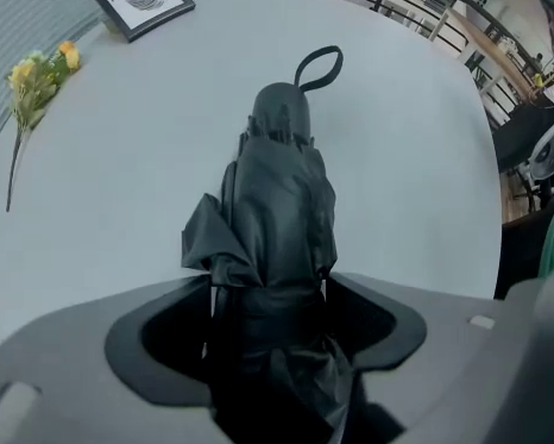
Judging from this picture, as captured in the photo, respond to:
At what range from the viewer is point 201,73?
160 mm

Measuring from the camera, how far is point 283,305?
0.089 m

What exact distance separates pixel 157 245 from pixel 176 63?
0.233m

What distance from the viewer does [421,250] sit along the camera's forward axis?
0.493ft

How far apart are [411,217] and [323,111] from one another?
139mm

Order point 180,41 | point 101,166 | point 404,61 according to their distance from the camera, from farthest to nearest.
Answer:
point 404,61 > point 180,41 > point 101,166

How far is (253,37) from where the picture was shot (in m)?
0.177

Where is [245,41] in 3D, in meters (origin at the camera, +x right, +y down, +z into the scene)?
(-0.043, -0.254, 0.175)

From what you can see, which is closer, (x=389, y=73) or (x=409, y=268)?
(x=409, y=268)

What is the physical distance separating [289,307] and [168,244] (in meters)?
0.106

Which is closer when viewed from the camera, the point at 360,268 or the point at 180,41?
the point at 360,268

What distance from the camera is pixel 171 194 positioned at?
0.138 meters

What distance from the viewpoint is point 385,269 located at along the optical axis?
14.5cm

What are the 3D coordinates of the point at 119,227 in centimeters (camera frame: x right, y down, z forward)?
(-14.1, 1.1, 13.1)

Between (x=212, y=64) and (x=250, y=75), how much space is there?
0.187 ft

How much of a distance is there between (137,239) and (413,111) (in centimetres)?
34.1

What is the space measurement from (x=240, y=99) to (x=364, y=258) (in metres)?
0.194

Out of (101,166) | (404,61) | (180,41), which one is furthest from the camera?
(404,61)

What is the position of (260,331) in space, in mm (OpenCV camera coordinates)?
(-8, 57, 88)

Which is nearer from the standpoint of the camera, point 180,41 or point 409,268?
point 409,268

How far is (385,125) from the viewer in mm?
167

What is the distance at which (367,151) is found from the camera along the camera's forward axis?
0.159 metres

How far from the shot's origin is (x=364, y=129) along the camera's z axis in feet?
0.535
